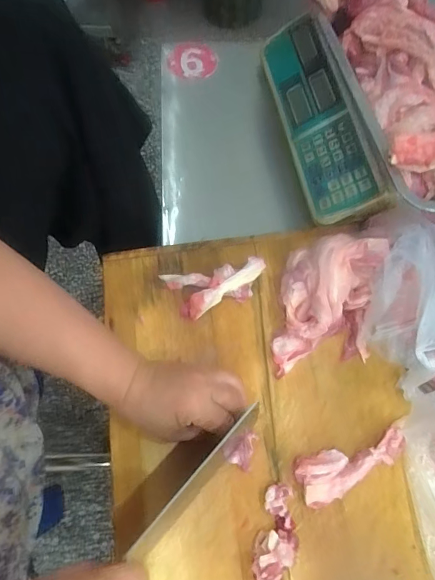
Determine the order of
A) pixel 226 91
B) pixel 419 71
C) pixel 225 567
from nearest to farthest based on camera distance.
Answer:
pixel 225 567 → pixel 419 71 → pixel 226 91

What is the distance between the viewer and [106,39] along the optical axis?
43.49 inches

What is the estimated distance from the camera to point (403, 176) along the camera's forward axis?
402mm

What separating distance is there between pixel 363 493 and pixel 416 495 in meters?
0.048

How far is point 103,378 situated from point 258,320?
188 mm

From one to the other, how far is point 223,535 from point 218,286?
250 millimetres

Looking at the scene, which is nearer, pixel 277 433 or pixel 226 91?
pixel 277 433

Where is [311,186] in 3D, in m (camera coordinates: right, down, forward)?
(0.123, -0.135, 0.529)

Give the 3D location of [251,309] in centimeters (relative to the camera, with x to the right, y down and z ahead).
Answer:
(3.9, 2.3, 47.2)

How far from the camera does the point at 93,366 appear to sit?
1.174ft

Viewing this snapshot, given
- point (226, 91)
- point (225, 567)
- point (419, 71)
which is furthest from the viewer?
point (226, 91)

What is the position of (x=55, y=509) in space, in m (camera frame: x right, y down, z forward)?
(-0.177, 0.240, 0.444)

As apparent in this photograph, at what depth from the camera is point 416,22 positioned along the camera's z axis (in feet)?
1.385

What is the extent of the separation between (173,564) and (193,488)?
68 mm

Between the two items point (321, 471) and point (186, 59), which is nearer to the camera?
point (321, 471)

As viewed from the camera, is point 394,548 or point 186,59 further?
point 186,59

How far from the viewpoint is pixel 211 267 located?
0.497 m

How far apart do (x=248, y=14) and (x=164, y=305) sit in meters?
1.132

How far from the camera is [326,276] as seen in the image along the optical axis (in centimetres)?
43.2

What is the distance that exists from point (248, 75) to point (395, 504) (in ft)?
1.945

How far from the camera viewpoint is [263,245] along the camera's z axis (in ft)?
1.640

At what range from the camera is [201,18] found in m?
1.198

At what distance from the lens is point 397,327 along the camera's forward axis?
437mm
